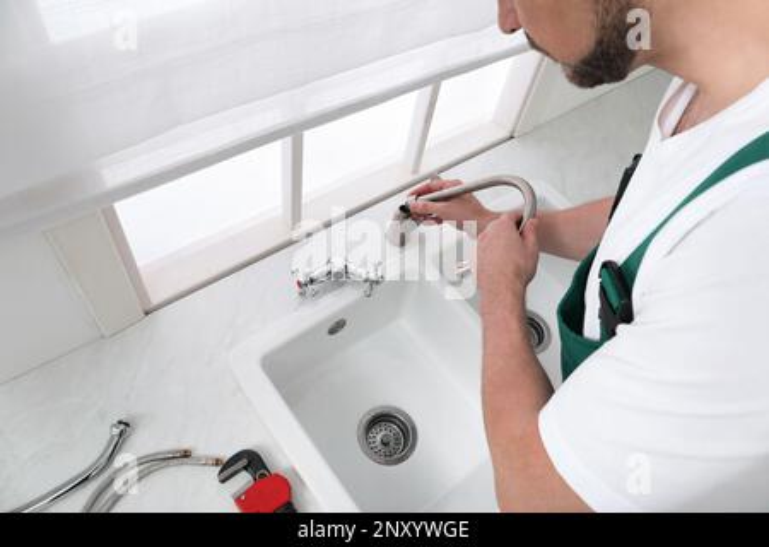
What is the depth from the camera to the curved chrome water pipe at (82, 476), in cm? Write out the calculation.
Opposite edges: (21, 512), (130, 422)
Physical span across the view ≈ 19.3 cm
Span in the image = √((130 − 21)² + (512 − 422)²) = 141 px
Focal length ≈ 520 px
Distance from the camera = focal length × physical span ÷ span in the image = 520 × 19.3 ÷ 141 = 71.2 cm
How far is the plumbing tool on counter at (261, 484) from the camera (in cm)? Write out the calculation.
Opposite edges: (218, 481), (289, 481)
Physical span across the view ≈ 9.8 cm
Span in the image = 289 − 218 = 71 px
Distance from the camera = focal length × physical span ÷ span in the image = 520 × 9.8 ÷ 71 = 71.8 cm
